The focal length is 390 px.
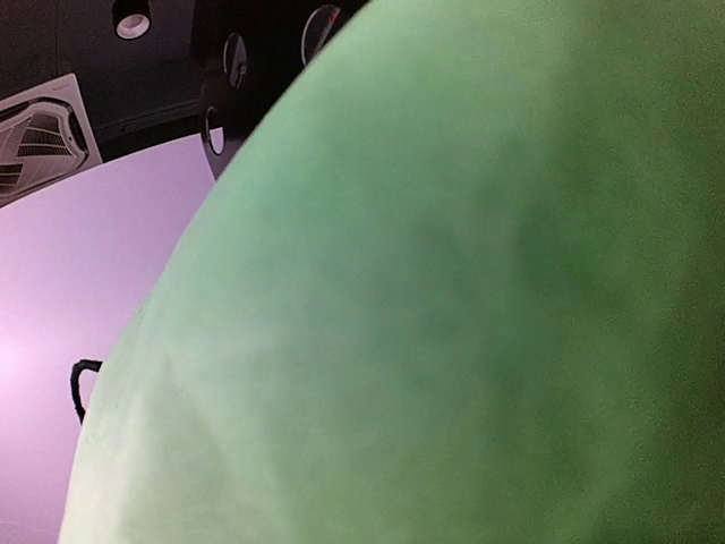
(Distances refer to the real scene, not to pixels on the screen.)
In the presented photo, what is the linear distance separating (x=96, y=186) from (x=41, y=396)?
32.8cm

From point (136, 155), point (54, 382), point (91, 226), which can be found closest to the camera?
point (54, 382)

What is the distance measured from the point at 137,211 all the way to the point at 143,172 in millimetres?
67

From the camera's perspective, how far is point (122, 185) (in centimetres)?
51.0

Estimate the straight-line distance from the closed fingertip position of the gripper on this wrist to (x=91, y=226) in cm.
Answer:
58.1

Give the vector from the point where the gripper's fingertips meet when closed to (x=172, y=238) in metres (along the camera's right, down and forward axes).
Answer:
(-0.295, -0.101, 0.436)

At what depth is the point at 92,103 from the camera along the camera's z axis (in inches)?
73.21

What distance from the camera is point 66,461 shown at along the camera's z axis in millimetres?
380

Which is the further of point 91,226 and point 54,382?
point 91,226

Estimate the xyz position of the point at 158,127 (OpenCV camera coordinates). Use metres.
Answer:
(-1.578, -1.065, 2.473)

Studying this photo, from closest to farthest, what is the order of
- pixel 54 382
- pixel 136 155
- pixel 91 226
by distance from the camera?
pixel 54 382, pixel 91 226, pixel 136 155

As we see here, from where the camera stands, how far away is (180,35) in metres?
2.11

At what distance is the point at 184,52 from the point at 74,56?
96.9 cm

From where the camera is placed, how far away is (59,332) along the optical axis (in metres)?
0.42

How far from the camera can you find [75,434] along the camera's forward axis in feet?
1.31

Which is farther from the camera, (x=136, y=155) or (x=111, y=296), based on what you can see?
(x=136, y=155)

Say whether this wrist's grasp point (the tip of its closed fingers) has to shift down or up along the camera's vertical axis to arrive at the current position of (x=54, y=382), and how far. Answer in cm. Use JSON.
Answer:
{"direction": "down", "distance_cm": 10.5}

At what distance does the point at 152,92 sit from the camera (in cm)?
223.3

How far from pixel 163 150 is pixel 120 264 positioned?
200mm

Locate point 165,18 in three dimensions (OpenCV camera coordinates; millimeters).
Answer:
(-1291, -1600, 1869)

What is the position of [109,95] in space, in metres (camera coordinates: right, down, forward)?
(-1.745, -1.170, 2.015)

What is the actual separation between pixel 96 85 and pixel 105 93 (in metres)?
0.20

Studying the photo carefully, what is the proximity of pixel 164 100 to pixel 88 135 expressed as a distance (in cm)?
78.5

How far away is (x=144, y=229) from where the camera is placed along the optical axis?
512mm

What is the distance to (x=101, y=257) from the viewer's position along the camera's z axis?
0.47 m
